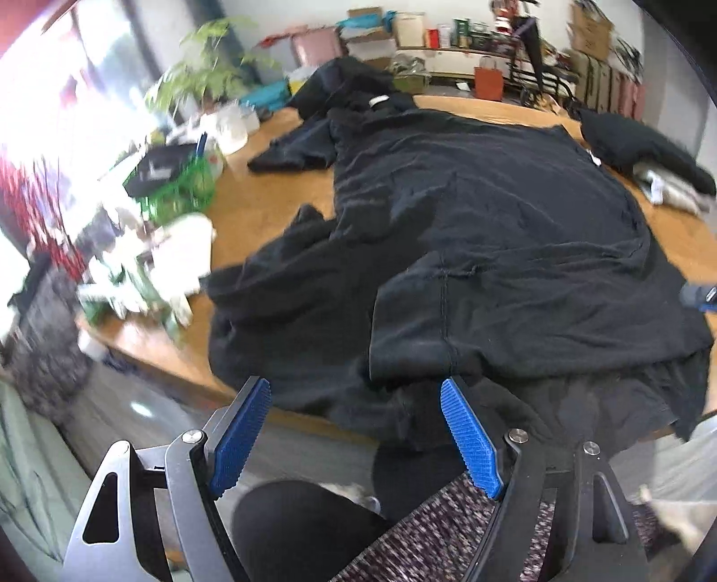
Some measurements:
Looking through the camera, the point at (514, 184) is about 0.260 m away.
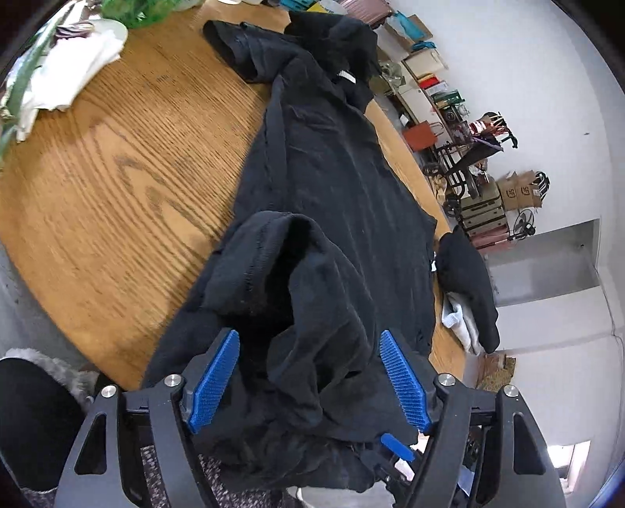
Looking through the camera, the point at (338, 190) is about 0.262 m away.
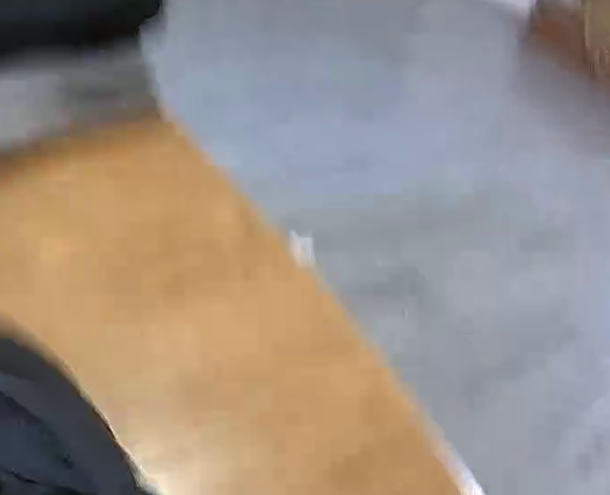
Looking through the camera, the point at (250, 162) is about 1.089 m away.
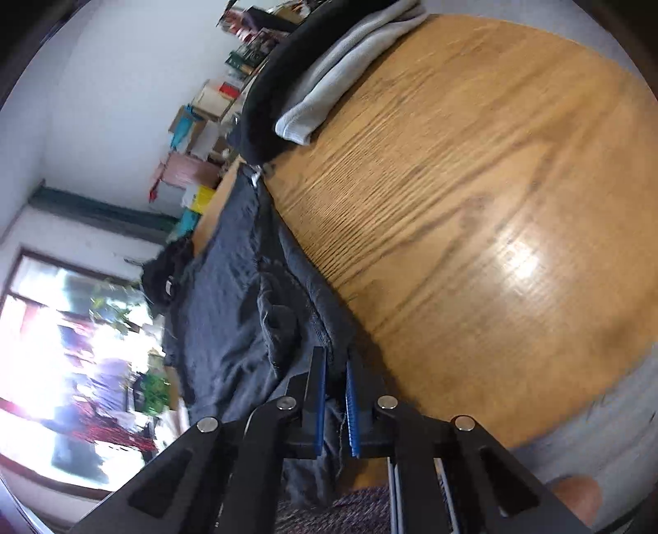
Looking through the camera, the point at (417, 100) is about 0.174 m away.
